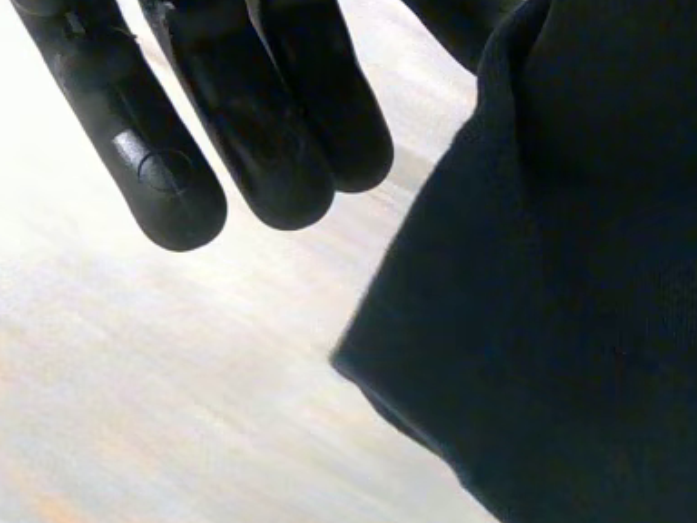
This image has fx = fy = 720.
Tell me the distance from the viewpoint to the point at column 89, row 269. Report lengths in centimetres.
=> 60.4
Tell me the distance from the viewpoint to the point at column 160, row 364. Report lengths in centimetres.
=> 57.1
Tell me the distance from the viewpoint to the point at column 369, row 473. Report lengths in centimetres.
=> 52.4
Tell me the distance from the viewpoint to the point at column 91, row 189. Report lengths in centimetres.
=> 62.8
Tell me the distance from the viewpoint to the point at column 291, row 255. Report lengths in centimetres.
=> 58.4
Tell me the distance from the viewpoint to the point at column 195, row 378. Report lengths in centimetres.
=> 56.3
